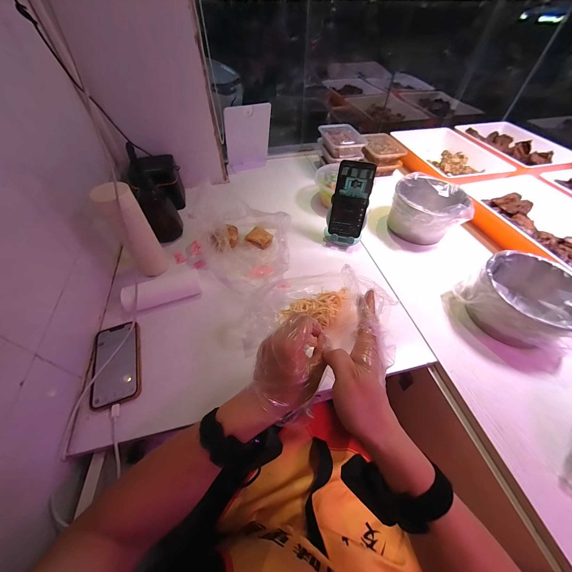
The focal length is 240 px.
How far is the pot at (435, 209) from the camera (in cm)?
62.3
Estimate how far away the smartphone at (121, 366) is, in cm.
42.1
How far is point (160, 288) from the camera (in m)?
0.477
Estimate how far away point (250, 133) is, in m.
0.819
